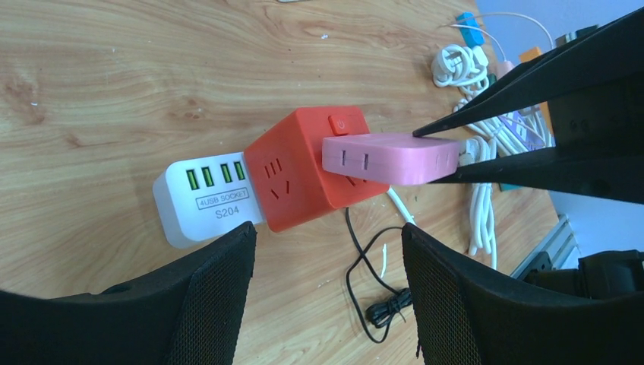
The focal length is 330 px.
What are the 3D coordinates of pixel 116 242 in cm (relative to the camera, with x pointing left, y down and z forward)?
(12.1, 3.3, 18.7)

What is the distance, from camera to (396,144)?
0.150 m

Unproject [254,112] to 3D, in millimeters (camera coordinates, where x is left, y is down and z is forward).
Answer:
(61, -61, 271)

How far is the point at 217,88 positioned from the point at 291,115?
0.363 feet

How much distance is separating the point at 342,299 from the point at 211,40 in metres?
0.239

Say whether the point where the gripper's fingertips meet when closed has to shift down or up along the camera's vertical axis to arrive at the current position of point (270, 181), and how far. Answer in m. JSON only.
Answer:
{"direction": "up", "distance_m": 0.021}

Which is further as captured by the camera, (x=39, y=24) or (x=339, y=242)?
(x=339, y=242)

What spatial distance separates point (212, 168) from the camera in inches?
7.95

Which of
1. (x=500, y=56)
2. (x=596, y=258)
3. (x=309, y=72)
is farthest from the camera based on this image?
(x=500, y=56)

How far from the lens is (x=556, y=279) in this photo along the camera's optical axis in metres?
0.465

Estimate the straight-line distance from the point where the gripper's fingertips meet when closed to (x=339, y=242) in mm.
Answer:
147

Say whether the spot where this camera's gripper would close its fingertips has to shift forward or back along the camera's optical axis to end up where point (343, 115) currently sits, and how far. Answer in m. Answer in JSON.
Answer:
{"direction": "forward", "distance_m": 0.045}

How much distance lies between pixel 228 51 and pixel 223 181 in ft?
0.422

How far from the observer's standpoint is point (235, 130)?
25.5 cm

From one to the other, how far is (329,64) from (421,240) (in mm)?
274

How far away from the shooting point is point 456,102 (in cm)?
51.6

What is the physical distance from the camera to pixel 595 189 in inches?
5.25

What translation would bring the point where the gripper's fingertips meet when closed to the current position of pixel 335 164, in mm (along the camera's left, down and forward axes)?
(-4, -29, 10)

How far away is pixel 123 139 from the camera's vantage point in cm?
20.3

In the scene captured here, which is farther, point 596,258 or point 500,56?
point 500,56

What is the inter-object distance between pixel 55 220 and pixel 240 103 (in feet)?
0.479

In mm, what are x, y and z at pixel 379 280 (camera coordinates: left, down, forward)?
(-48, 88, 307)

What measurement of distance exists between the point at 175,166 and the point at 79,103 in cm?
7.2

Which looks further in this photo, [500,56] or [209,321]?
[500,56]

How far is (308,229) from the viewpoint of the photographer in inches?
10.79

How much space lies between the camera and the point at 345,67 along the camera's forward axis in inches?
14.31

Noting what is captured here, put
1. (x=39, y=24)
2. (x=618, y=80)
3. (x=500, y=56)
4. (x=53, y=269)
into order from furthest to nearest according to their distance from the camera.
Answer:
(x=500, y=56)
(x=39, y=24)
(x=53, y=269)
(x=618, y=80)
